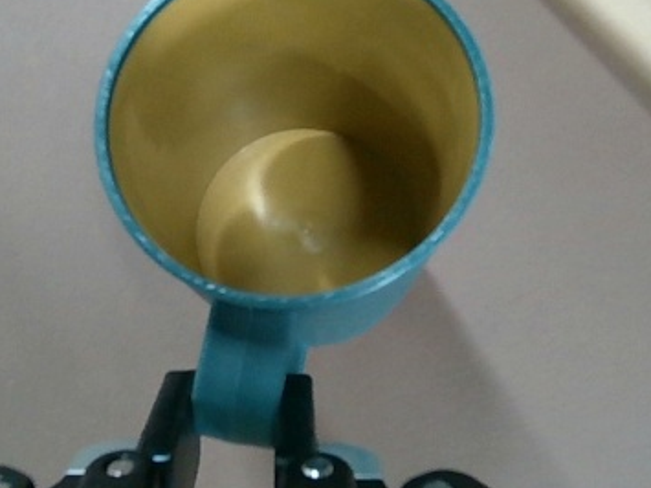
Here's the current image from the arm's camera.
Q: Measure the spot at pixel (640,477) to the cup at (294,140), straight line.
A: 15.6 centimetres
